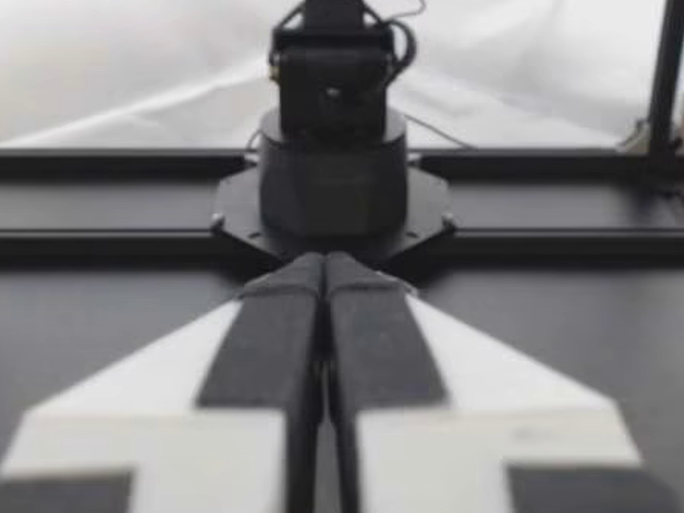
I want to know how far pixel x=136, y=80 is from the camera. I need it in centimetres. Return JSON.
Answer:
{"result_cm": 101.8}
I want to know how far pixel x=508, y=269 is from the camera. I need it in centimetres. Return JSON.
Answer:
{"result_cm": 76.2}
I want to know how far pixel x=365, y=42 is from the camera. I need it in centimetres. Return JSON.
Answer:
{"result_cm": 68.6}
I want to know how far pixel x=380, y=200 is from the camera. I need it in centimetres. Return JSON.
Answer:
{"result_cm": 75.4}
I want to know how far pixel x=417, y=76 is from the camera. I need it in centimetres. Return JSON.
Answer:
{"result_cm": 107.6}
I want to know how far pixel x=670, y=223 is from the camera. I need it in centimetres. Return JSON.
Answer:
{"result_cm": 82.7}
